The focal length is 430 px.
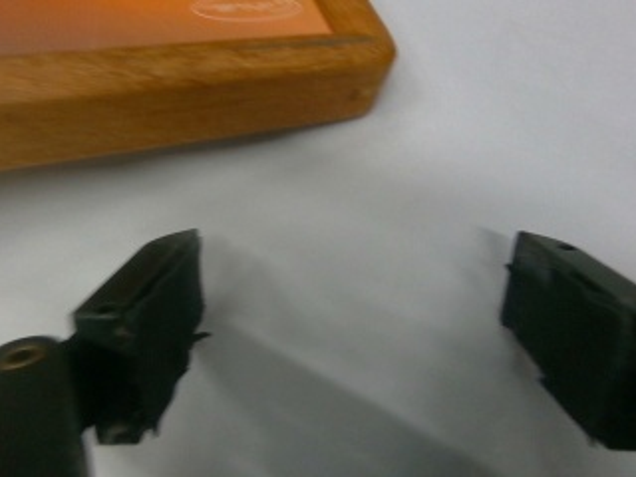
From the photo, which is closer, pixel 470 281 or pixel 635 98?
pixel 470 281

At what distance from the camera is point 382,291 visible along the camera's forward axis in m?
0.107

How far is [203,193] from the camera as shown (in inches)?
4.67

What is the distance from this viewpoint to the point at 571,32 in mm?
142

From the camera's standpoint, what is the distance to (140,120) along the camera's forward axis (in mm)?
98

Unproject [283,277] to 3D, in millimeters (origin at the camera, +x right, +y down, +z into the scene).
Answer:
(-9, 10, 109)

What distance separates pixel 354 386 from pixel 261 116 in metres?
0.070

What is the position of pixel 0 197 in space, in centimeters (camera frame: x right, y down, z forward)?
(-8.9, -1.1, 11.8)

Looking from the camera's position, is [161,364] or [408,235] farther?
[408,235]

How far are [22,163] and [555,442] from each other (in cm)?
13.4

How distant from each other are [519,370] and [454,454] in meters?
0.024

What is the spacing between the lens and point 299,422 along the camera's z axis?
9.5cm

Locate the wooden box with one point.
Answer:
(128, 94)

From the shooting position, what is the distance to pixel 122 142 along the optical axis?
0.102 metres

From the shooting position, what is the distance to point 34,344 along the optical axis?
60 mm

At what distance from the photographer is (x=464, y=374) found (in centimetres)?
9.9

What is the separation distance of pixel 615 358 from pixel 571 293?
0.50 inches
